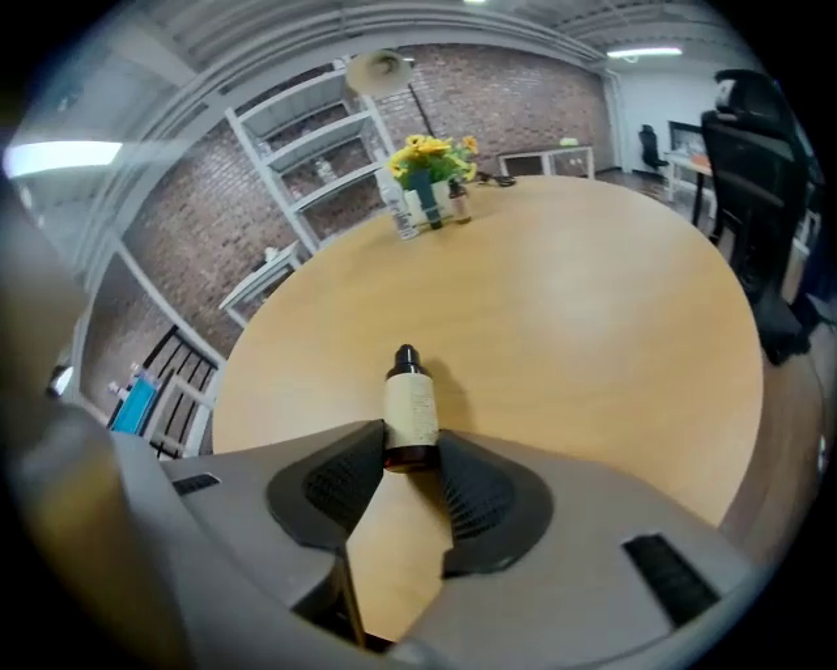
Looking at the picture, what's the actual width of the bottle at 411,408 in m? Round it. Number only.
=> 0.03
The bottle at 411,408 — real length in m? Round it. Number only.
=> 0.07
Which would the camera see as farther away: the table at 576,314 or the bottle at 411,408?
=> table
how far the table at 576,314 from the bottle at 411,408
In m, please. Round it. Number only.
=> 0.15
